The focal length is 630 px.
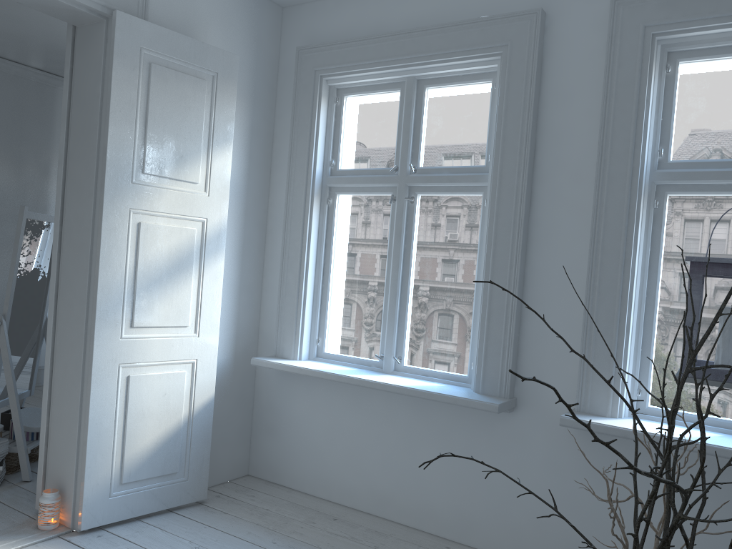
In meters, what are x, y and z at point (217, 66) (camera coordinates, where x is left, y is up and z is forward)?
(0.75, 1.11, 3.20)

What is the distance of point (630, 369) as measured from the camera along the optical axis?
8.83ft

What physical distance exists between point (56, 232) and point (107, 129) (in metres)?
0.58

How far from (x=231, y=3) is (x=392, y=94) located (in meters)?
1.00

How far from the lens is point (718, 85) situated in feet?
8.55

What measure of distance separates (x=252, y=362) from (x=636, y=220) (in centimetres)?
209

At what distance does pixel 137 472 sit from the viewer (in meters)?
3.03

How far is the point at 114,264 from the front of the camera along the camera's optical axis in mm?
2871

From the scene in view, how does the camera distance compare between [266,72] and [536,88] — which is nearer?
[536,88]

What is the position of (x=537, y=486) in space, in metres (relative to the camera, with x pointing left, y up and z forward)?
(-0.78, -0.91, 2.89)

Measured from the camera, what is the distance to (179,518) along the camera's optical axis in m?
3.12

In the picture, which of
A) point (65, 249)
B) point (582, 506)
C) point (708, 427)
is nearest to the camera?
point (708, 427)

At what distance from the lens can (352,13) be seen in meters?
3.50

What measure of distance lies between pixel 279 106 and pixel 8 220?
3.14 m

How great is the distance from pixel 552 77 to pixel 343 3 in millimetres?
1329

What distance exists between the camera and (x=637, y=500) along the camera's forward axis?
1.05m

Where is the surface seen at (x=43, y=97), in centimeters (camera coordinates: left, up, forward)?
(288, 169, 567)

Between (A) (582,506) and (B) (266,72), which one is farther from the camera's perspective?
(B) (266,72)

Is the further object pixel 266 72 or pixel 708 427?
pixel 266 72

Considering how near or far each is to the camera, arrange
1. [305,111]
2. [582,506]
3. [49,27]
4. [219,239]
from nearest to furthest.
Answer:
[582,506] < [219,239] < [305,111] < [49,27]

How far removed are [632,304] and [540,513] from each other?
1.03 meters

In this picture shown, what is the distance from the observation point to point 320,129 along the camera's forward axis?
357 cm

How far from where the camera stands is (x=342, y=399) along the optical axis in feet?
11.4
